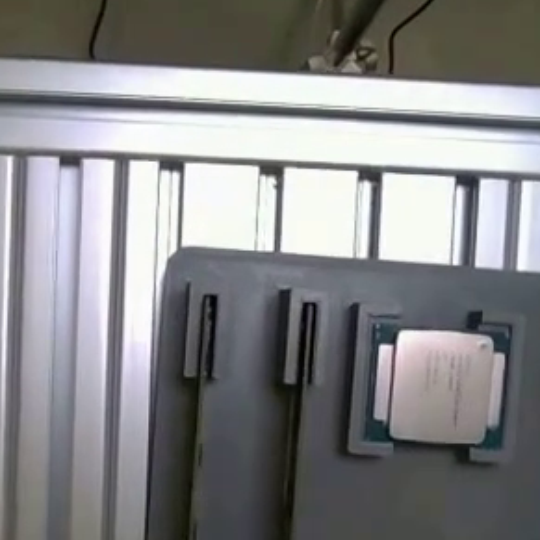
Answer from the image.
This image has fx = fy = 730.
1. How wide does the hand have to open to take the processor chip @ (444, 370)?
About 3.8 cm
